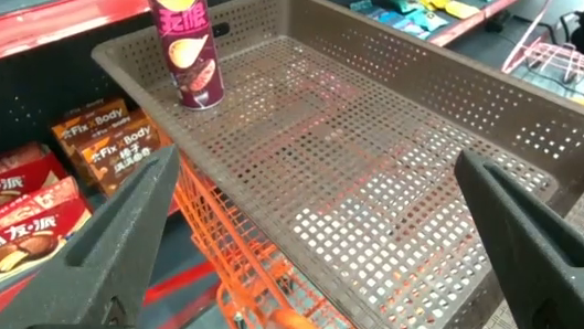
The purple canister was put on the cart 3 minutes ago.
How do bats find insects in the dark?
Many bats find insects by making high-pitched calls and listening for the echoes.
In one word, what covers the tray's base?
Holes
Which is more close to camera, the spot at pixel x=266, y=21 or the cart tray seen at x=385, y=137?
The cart tray seen at x=385, y=137.
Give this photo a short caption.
A robot gripper reaches over a shopping cart beside shelves of packaged snacks.
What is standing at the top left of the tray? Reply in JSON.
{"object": "purple canister"}
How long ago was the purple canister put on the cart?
The purple canister was put on the cart 3 minutes ago.
